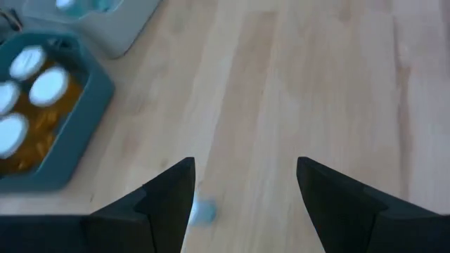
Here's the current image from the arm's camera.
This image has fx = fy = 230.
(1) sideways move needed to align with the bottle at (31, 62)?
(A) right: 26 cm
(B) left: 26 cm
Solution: B
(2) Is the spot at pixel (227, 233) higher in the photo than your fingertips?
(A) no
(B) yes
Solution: A
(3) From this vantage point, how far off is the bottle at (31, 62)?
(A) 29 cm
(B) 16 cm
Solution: A
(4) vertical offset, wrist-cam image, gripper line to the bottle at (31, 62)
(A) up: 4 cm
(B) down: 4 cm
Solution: A
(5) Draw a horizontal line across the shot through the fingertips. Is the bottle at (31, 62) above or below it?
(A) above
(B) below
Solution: A
